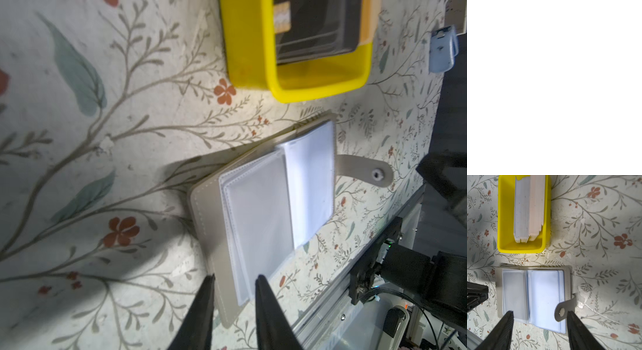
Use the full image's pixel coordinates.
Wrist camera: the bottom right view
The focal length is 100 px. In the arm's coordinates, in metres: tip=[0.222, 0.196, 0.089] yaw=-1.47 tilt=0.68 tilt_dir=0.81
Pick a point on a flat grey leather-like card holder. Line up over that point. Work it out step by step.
Flat grey leather-like card holder: pixel (542, 293)
Where the gripper would land: (560, 295)
Error right in the picture ≈ -0.033 m
Error up in the picture ≈ -0.002 m
Picture right, in the arm's axes = (cos(yaw), sin(yaw)) = (cos(-1.47), sin(-1.47)) = (0.101, -0.995)
Picture up, in the arm's axes = (-sin(yaw), cos(yaw)) = (0.995, 0.101)
Move = error right × picture right + error up × picture up = -0.033 × (0.101, -0.995) + (-0.002) × (0.995, 0.101) = (-0.005, 0.033) m
Goal = tip + move = (0.222, 0.196) + (-0.005, 0.033) = (0.217, 0.229) m
Length of the move = √((-0.005)² + 0.033²) = 0.033 m
Already lined up (within 0.02 m)? 0.033 ≥ 0.02, so no
